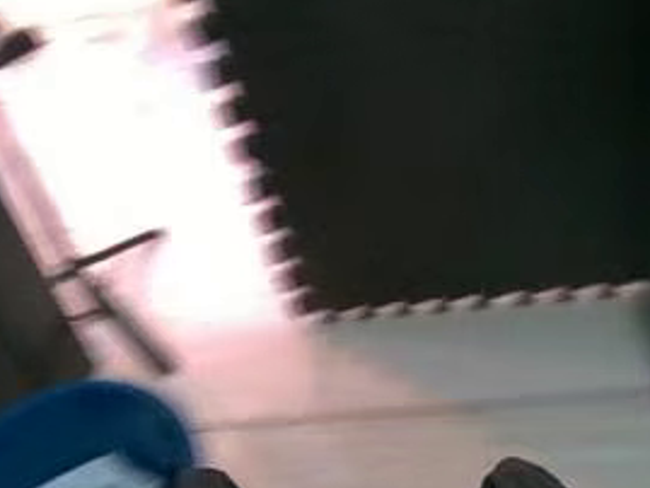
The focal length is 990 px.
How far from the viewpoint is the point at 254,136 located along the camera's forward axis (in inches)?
44.80

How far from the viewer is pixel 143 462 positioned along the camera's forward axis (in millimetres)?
953

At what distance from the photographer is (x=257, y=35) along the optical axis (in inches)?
41.59

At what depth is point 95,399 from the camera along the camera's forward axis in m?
0.957

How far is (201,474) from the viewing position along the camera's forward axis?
10.3 cm

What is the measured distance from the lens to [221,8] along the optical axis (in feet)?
3.420

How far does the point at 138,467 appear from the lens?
961 millimetres
